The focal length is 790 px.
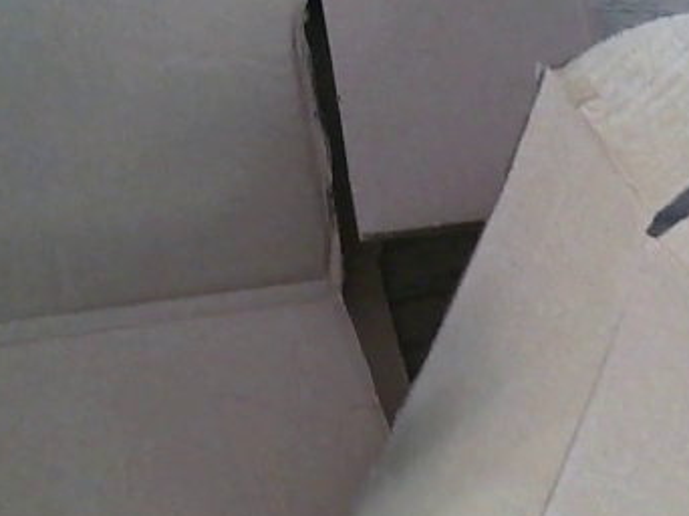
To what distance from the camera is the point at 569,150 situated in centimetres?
12.8

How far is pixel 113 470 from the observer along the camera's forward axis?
0.397ft

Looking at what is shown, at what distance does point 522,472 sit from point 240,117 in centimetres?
8.7

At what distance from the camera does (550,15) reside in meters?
0.164

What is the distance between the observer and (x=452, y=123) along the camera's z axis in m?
0.156

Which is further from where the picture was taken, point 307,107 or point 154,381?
point 307,107

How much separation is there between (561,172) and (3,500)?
0.097m

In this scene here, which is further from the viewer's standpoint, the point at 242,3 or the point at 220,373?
the point at 242,3

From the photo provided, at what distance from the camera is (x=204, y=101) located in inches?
6.25

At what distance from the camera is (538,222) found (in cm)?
12.6

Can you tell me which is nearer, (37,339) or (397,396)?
(37,339)

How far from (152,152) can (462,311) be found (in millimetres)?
72

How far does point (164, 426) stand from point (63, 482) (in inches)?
0.68

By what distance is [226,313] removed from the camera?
0.497 ft

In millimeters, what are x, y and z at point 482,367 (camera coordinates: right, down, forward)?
(22, 17, 122)

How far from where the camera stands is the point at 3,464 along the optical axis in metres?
0.120

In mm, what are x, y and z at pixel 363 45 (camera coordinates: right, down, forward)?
(4, -42, 161)

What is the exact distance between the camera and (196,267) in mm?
155

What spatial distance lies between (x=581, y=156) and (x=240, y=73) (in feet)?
0.228

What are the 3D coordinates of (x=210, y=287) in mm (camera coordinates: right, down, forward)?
(-25, 6, 155)

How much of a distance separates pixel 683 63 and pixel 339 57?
66 mm
